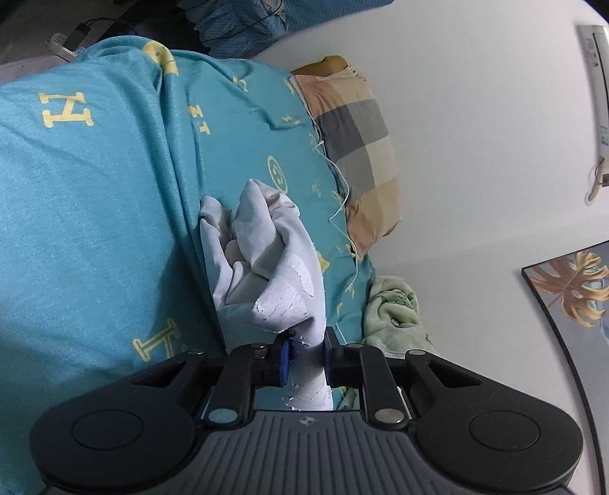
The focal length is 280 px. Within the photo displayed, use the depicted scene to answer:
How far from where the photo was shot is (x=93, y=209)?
0.488 feet

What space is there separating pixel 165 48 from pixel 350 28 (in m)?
1.10

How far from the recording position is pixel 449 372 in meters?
0.08

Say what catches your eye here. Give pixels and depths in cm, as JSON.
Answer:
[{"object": "teal-covered bed", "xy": [95, 198], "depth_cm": 15.2}, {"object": "white wall", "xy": [476, 133], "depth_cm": 107.3}]

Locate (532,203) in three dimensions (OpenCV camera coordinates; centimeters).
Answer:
(125.5, -34.4, 118.9)

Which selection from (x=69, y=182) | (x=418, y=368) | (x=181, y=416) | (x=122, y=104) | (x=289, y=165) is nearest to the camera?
(x=181, y=416)

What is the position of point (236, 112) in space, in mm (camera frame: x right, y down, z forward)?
(-107, -231, 375)

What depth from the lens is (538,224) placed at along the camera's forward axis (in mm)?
1240

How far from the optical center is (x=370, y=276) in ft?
3.57

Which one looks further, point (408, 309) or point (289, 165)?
point (408, 309)

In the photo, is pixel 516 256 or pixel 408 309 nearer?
pixel 408 309

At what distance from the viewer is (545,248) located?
1.14 meters

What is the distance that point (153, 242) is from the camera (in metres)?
0.20

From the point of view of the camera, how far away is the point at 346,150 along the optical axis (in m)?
0.93

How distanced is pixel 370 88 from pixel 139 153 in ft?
3.83

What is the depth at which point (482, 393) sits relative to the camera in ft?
0.20

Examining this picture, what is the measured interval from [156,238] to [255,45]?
35.60 inches

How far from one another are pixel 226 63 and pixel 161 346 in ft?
1.62
